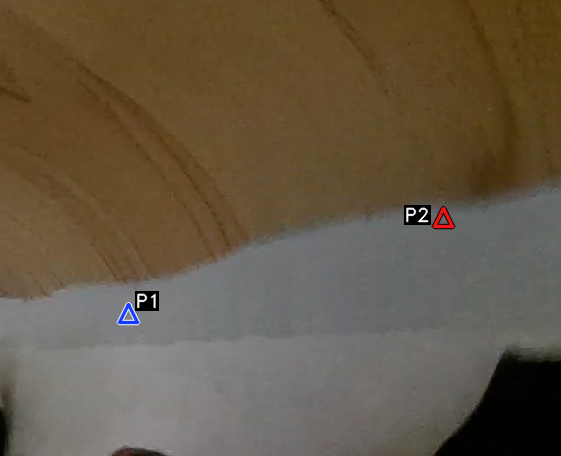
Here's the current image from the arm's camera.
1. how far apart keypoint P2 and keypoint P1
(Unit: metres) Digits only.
0.146
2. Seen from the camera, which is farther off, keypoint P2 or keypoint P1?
keypoint P1
